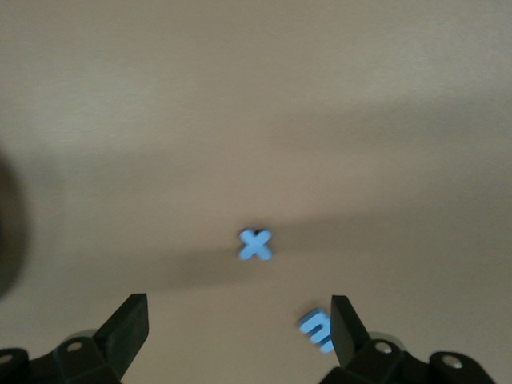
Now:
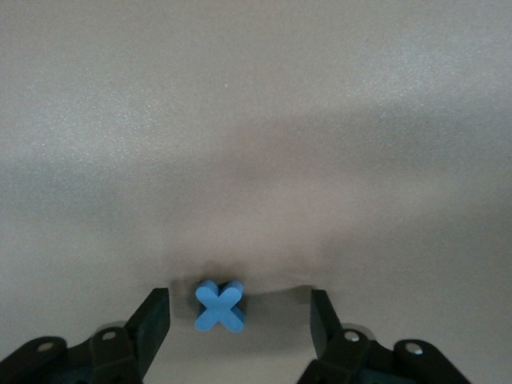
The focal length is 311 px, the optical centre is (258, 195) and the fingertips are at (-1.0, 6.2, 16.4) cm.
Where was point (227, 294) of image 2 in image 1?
[260, 236]
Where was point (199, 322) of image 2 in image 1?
[241, 254]
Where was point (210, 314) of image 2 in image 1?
[249, 249]
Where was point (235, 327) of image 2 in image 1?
[265, 257]
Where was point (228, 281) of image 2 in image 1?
[260, 228]
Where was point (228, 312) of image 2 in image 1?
[261, 247]
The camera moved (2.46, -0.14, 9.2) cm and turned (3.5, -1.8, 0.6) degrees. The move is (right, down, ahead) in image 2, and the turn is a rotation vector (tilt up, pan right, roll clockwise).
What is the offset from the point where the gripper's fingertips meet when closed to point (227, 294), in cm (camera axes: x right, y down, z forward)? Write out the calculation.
Same point in image 1: (260, 236)
Lens distortion: small
Without the rotation = (260, 236) rotated by (-3.5, 1.8, -0.6) degrees = (270, 255)
Parallax in x = 270 − 227 = 43 px
Pixels from centre = 270 − 258 = 12 px
Depth = (focal length × move right − pixels from centre × move ahead) ÷ parallax = (311 × 2.46 − 12 × 9.2) ÷ 43 = (765.06 − 110.4) ÷ 43 = 654.66 ÷ 43 = 15.2 cm
Right of the camera = (x − centre x) × depth ÷ focal length = (227 − 258) × 15.2 ÷ 311 = -1.5 cm
Down from the camera = (y − centre y) × depth ÷ focal length = (294 − 195) × 15.2 ÷ 311 = 4.8 cm
From the fingertips = (right, down, depth) − fingertips = (-1.5, 4.8, 15.2) − (-1.0, 6.2, 16.4) = (-0.5, -1.4, -1.2) cm
Between the fingers? maybe
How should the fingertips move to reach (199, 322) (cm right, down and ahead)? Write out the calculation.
Same point in image 1: (241, 254)
Lens distortion: small
Without the rotation = (241, 254) rotated by (-3.5, 1.8, -0.6) degrees = (251, 274)
Parallax in x = 251 − 199 = 52 px
Pixels from centre = 251 − 258 = -7 px
Depth = (focal length × move right − pixels from centre × move ahead) ÷ parallax = (311 × 2.46 − (-7) × 9.2) ÷ 52 = (765.06 − (-64.4)) ÷ 52 = 829.46 ÷ 52 = 16.0 cm
Right of the camera = (x − centre x) × depth ÷ focal length = (199 − 258) × 16.0 ÷ 311 = -3.0 cm
Down from the camera = (y − centre y) × depth ÷ focal length = (322 − 195) × 16.0 ÷ 311 = 6.5 cm
From the fingertips = (right, down, depth) − fingertips = (-3.0, 6.5, 16.0) − (-1.0, 6.2, 16.4) = (-2.0, 0.3, -0.4) cm
Between the fingers? maybe
